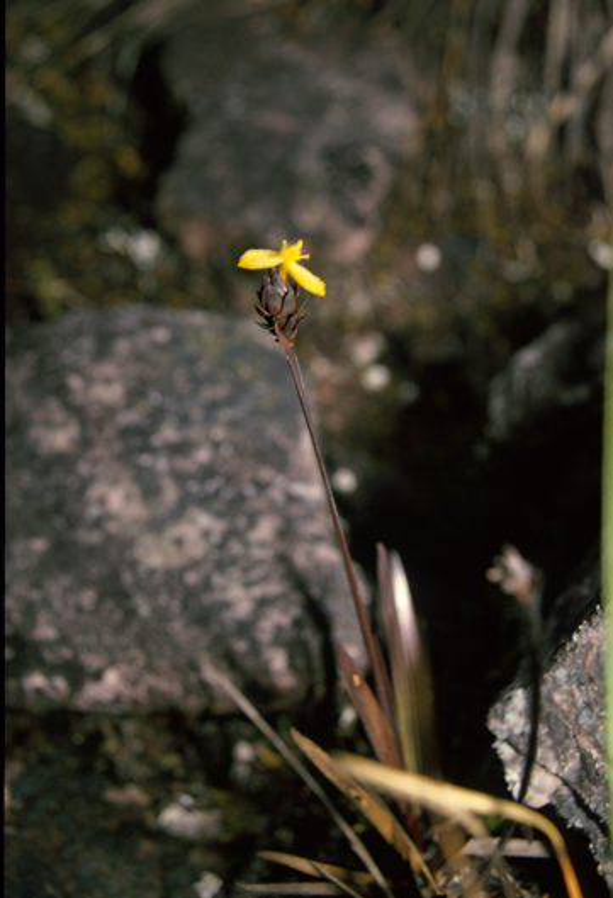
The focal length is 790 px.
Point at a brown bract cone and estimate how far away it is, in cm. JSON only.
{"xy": [279, 306], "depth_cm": 14.1}
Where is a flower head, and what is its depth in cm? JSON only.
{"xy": [284, 265], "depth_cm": 14.6}
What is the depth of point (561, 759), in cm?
17.9
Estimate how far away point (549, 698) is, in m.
0.183
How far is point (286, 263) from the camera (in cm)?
14.6
